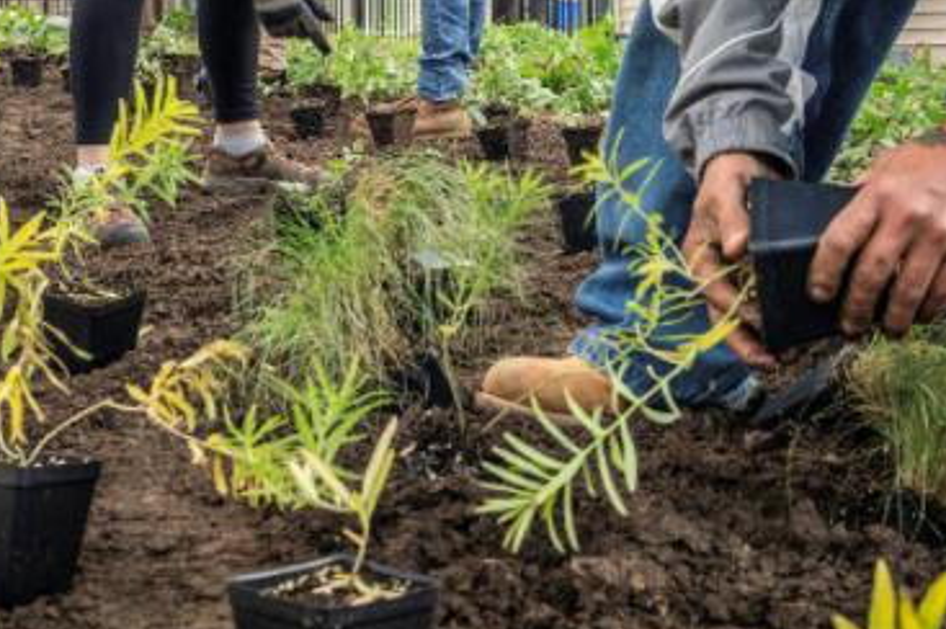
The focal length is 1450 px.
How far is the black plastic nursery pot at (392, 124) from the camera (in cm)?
477.0
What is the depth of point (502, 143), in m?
4.383
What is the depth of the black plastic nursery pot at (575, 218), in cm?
302.9
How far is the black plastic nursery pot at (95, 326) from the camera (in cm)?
232.4
